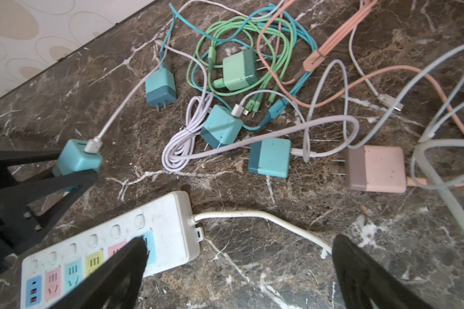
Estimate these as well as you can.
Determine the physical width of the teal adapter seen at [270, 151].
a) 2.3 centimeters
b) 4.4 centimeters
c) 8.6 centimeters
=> b)
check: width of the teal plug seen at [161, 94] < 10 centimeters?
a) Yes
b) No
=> a)
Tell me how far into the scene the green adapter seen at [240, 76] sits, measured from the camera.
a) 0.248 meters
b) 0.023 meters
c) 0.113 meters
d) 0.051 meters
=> a)
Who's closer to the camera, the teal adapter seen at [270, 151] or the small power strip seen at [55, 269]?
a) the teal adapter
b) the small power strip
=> a)
